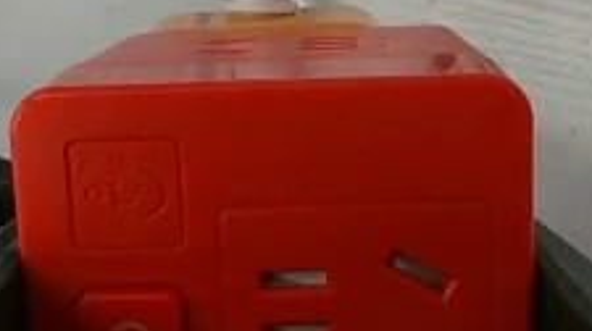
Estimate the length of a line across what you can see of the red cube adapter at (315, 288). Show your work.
Real span ≈ 5.7 cm
Endpoints: (27, 293), (529, 285)
Span in pixels = √((529 - 27)² + (293 - 285)²) = 502 px
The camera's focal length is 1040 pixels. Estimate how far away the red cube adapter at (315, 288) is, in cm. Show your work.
Depth = focal length × real span / span in pixels = 1040 × 5.7 / 502 = 11.8 cm
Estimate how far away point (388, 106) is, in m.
0.114
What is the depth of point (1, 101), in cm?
43.7
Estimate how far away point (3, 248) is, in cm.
12.7
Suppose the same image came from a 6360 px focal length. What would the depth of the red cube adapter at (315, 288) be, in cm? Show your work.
Depth = focal length × real span / span in pixels = 6360 × 5.7 / 502 = 72.2 cm
